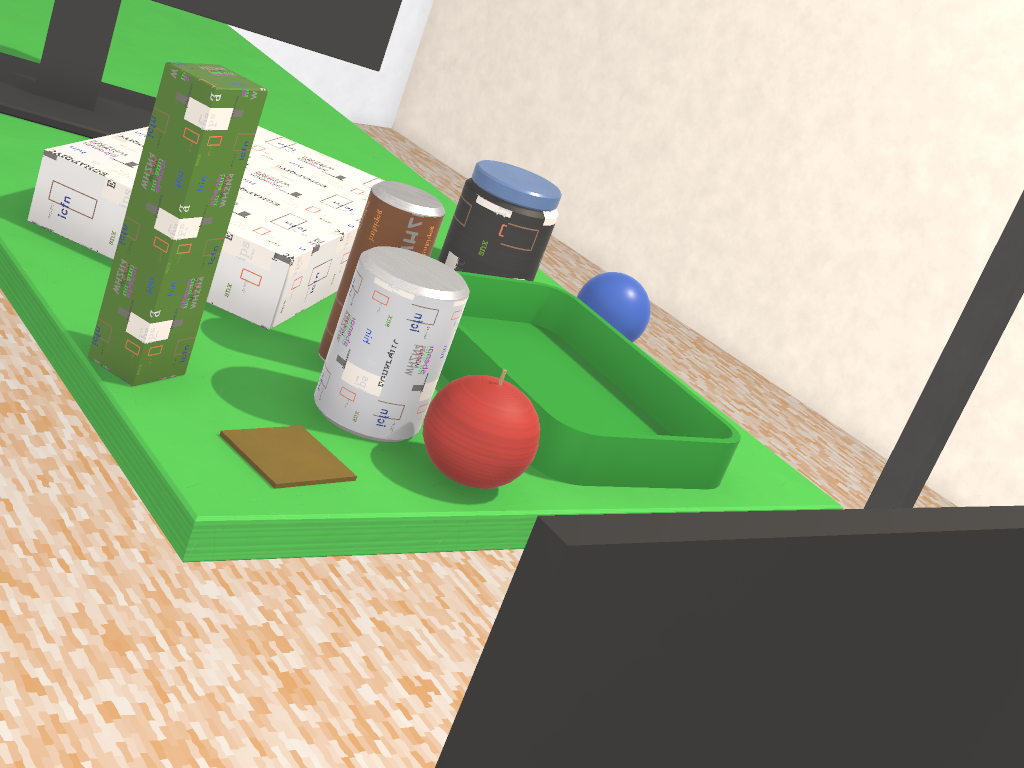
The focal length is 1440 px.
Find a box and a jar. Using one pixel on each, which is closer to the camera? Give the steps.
Box: pixel (176, 221), depth ≈ 84.6 cm
Jar: pixel (501, 222), depth ≈ 125.5 cm
Compare the depths: 84.6 < 125.5
Answer: box
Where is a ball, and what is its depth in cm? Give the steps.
Pixel: (618, 302)
Edges: (593, 278), (647, 322)
Size in pixels = √((647 - 593)² + (322 - 278)²) = 70 px
Actual size ≈ 6.0 cm
Distance = focal length · actual size / size in pixels = 1440 · 6.0 / 70 = 123.4 cm
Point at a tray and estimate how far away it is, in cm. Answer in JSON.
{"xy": [589, 390], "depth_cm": 114.9}
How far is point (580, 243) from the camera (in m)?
4.727
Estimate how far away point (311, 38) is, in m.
1.373
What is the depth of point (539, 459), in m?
0.981
